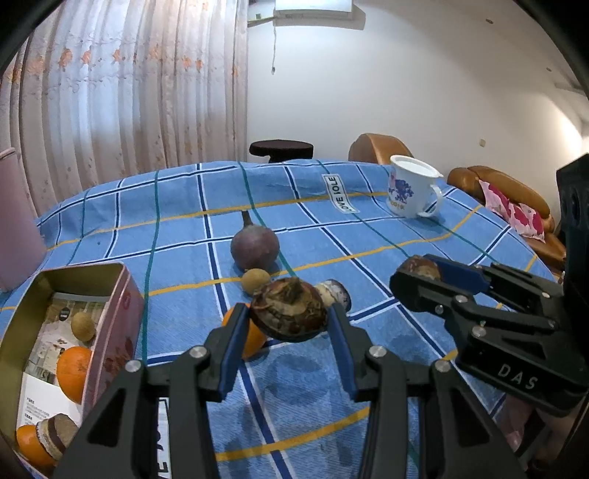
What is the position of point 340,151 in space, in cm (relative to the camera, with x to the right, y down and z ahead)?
(58.6, -111.9, 228.7)

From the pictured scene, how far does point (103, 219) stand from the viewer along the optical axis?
281 millimetres

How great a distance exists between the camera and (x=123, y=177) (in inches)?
36.12

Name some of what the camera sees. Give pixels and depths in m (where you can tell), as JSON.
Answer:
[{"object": "brown water chestnut", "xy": [289, 313]}, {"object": "small tan longan", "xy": [255, 281]}, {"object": "purple passion fruit", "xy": [255, 247], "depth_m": 0.210}, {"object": "pink tin", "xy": [118, 324], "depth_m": 0.126}, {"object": "dark stool", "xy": [282, 149], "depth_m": 1.834}]

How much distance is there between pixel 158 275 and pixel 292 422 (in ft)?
0.64

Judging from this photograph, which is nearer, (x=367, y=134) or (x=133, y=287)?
(x=133, y=287)

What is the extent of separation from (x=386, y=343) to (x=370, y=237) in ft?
0.55

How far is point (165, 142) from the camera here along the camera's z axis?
3.728ft

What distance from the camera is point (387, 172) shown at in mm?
436

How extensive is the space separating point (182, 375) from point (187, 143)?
172.0 cm

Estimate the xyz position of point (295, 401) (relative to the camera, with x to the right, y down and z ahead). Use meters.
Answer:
(0.005, 0.099, 0.126)

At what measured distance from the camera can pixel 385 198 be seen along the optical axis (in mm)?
415

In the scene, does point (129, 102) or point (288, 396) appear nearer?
point (288, 396)

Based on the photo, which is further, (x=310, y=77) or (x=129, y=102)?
(x=310, y=77)

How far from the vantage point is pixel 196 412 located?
4.7cm

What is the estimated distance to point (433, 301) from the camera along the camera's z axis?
0.320ft

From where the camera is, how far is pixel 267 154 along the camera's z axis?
1.86m

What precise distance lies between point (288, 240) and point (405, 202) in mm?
232
